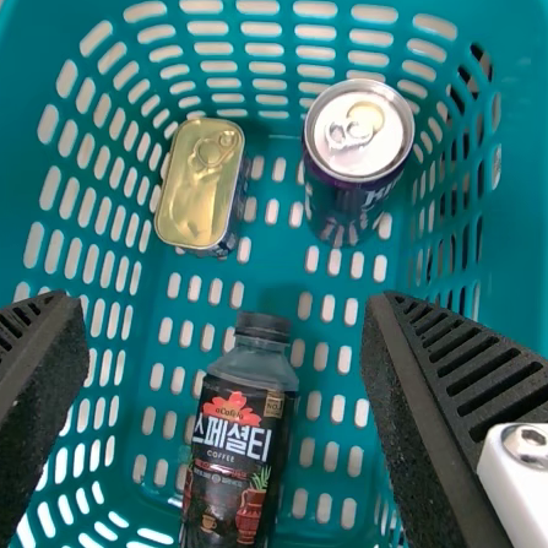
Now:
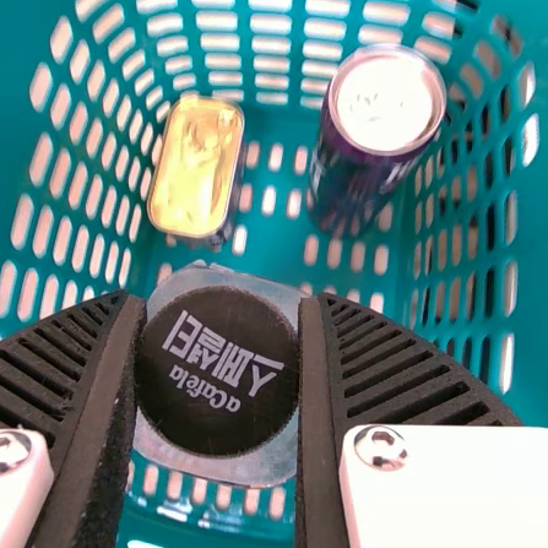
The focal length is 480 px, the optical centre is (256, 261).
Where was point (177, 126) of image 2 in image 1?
[182, 145]
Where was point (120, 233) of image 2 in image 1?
[130, 246]
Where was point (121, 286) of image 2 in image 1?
[132, 294]
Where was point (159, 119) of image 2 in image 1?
[167, 138]
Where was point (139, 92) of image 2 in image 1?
[145, 116]
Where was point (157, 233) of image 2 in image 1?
[166, 245]
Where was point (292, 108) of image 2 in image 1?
[293, 123]
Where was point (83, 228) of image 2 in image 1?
[94, 245]
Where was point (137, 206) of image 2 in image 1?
[147, 220]
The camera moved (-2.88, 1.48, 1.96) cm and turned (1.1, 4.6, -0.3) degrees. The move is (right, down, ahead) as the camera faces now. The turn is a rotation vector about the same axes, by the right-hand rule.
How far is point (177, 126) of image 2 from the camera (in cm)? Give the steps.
In image 1: (182, 145)
Lens distortion: small
With the camera's turn undone = (182, 145) rotated by (-1.1, -4.6, 0.3) degrees = (143, 152)
Parallax in x = 143 − 177 = -34 px
Pixels from centre = 143 − 256 = -113 px
Depth = (focal length × move right − pixels from centre × move ahead) / parallax = (480 × (-2.88) − (-113) × 1.96) / (-34) = (-1382.4 − (-221.48)) / (-34) = -1160.92 / (-34) = 34.1 cm
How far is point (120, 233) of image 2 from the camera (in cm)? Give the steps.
In image 1: (130, 246)
Lens distortion: small
With the camera's turn undone = (130, 246) rotated by (-1.1, -4.6, 0.3) degrees = (88, 254)
Parallax in x = 88 − 120 = -32 px
Pixels from centre = 88 − 256 = -168 px
Depth = (focal length × move right − pixels from centre × move ahead) / parallax = (480 × (-2.88) − (-168) × 1.96) / (-32) = (-1382.4 − (-329.28)) / (-32) = -1053.12 / (-32) = 32.9 cm
